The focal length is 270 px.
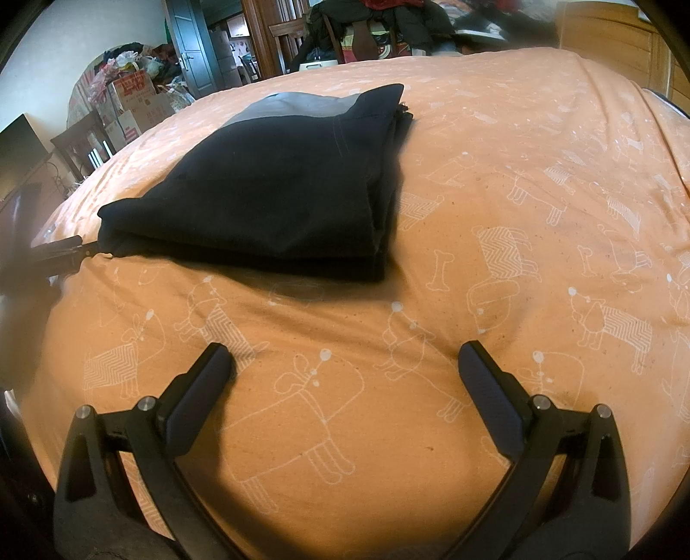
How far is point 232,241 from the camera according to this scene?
144 millimetres

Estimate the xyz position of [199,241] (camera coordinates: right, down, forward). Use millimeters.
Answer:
(-91, -25, 152)

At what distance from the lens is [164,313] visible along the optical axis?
13.9 cm

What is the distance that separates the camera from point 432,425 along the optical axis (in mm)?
90

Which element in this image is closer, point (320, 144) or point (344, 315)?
point (344, 315)

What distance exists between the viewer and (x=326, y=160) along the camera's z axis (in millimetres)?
185

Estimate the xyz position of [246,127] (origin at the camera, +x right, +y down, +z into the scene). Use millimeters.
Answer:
(-99, -161, 234)

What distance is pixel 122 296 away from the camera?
0.15 meters

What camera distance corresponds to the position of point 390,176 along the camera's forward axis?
0.18 m

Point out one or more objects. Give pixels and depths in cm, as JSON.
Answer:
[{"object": "orange bed cover", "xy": [517, 215], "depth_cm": 15.4}, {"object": "folded dark navy garment", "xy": [284, 189], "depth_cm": 16.5}]

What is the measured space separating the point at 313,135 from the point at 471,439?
0.25 metres

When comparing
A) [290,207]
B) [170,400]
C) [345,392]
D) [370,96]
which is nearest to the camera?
[170,400]

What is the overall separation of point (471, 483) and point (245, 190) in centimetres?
21.0

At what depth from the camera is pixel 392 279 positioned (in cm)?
13.7

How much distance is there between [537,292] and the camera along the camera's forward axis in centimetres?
11.7

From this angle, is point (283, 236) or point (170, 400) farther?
point (283, 236)

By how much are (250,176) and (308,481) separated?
0.19 metres

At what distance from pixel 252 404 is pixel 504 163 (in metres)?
0.27
